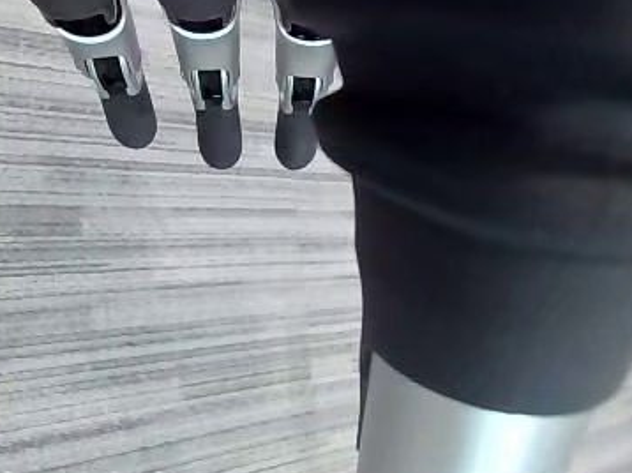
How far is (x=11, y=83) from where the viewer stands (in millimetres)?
552

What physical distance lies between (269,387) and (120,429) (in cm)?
17.9

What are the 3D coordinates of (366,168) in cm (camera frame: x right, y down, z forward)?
(0.7, -0.9, 7.0)

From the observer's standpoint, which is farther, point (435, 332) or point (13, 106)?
point (13, 106)

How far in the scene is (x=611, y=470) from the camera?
3.480ft

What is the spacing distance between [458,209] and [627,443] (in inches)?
50.68

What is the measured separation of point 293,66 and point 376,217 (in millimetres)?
74

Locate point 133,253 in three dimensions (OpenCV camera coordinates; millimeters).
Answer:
(-206, 18, 604)

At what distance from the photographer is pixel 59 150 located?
57.2 centimetres

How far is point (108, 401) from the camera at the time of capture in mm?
579

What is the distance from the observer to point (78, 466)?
0.560 metres

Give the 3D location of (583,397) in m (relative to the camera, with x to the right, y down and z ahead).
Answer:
(0.040, 0.024, 0.080)

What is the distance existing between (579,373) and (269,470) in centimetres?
65.7

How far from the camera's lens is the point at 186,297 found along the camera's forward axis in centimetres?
63.2

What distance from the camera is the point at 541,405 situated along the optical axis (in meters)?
0.078

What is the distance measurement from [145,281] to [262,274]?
0.478 feet

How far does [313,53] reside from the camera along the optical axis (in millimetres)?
127

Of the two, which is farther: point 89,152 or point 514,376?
point 89,152

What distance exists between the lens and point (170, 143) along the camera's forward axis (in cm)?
63.5

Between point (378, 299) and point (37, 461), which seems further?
point (37, 461)

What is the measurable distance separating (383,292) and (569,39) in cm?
4.1
